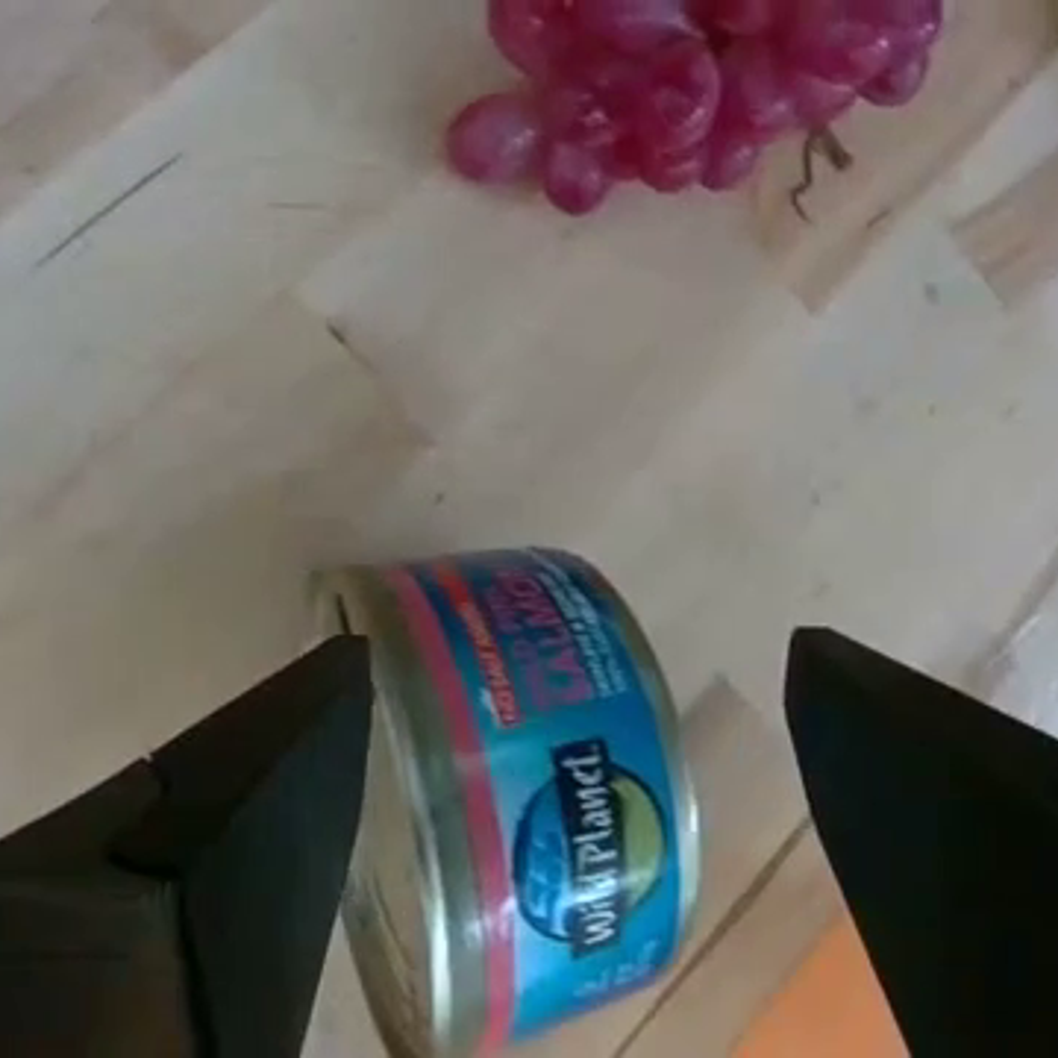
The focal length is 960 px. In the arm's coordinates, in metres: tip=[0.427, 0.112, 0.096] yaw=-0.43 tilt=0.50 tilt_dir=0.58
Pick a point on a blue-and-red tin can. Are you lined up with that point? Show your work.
Blue-and-red tin can: pixel (530, 792)
Where the gripper would land: (524, 658)
Error right in the picture ≈ -0.001 m
Error up in the picture ≈ -0.017 m
Picture right, in the arm's axes = (cos(yaw), sin(yaw)) = (cos(-0.43), sin(-0.43)) = (0.909, -0.417)
Picture up, in the arm's axes = (-sin(yaw), cos(yaw)) = (0.417, 0.909)
Move = error right × picture right + error up × picture up = -0.001 × (0.909, -0.417) + (-0.017) × (0.417, 0.909) = (-0.008, -0.015) m
New position = tip + move = (0.427, 0.112) + (-0.008, -0.015) = (0.419, 0.097) m
Distance to move = √((-0.008)² + (-0.015)²) = 0.017 m
Lined up (within 0.02 m)? 0.017 < 0.02, so yes
